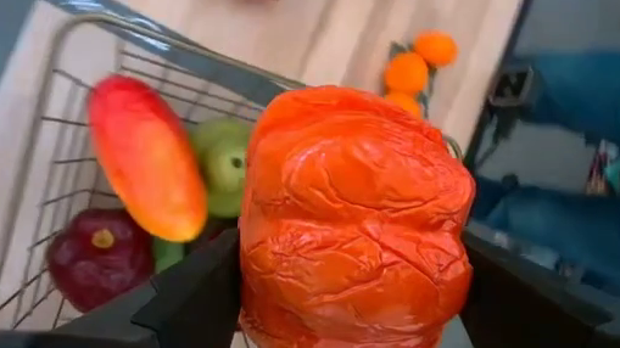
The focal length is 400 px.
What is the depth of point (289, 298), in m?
0.083
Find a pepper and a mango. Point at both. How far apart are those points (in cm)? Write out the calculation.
Pepper: at (348, 234), depth ~ 8.2 cm
Mango: at (149, 155), depth ~ 23.8 cm
Difference in the image plane ~ 10.8 cm
Depth difference = 23.8 - 8.2 = 15.6 cm
Distance = sqrt(difference in the image plane**2 + depth difference**2) = sqrt(10.8**2 + 15.6**2) = 19.0 cm
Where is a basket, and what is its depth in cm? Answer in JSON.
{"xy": [76, 76], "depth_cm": 30.2}
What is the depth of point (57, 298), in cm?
31.1
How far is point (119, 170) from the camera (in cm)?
23.9
